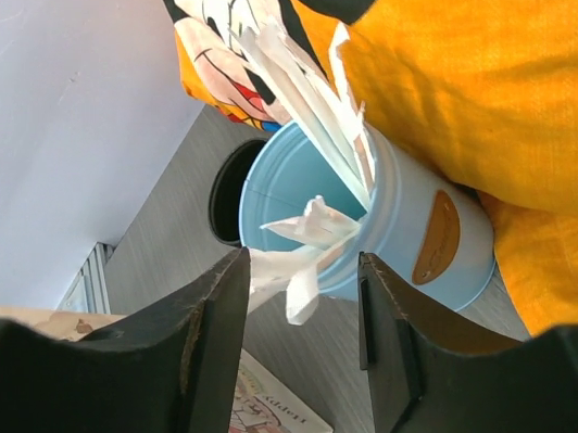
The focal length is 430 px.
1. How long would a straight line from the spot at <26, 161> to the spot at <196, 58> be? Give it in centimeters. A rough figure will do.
42 centimeters
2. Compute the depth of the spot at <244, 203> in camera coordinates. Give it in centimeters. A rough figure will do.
28 centimeters
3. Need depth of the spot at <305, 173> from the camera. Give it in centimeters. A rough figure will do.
29 centimeters
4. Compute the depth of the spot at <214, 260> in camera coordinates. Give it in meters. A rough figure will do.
0.56 meters
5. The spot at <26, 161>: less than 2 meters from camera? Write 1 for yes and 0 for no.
1
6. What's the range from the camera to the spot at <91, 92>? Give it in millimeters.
684 millimeters
